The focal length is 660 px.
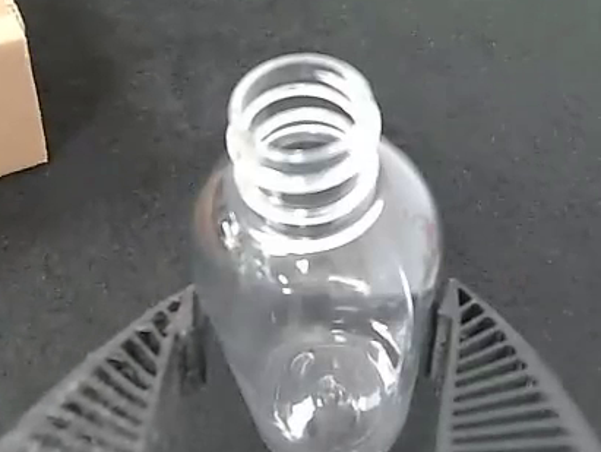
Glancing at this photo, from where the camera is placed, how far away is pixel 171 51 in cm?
23.0

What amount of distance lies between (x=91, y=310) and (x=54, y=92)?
3.05 inches

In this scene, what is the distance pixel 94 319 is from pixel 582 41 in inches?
8.51

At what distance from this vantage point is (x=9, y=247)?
18.5 cm

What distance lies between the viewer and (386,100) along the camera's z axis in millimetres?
238

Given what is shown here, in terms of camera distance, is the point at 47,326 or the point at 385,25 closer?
the point at 47,326

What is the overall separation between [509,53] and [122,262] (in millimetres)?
169

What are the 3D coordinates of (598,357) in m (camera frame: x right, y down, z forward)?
(0.089, 0.039, 0.203)

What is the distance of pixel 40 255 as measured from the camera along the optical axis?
186 mm

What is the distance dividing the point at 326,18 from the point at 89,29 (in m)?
0.087

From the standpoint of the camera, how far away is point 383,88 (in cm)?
24.0

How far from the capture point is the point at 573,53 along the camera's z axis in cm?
26.7

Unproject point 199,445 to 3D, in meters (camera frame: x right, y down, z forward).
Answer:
(-0.026, 0.056, 0.171)

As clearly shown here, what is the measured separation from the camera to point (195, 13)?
241 mm

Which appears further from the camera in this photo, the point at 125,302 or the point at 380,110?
the point at 380,110

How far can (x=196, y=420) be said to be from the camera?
17.4 cm

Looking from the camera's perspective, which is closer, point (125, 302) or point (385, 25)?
point (125, 302)
